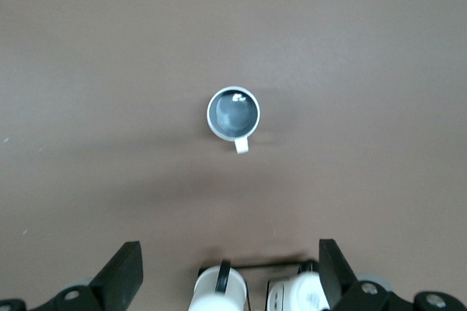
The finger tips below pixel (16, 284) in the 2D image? No
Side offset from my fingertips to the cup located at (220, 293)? Left 3 cm
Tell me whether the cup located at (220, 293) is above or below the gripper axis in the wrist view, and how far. Down 22 cm
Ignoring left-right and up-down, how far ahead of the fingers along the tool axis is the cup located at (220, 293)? 28 cm
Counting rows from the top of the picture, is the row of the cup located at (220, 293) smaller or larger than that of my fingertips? Larger
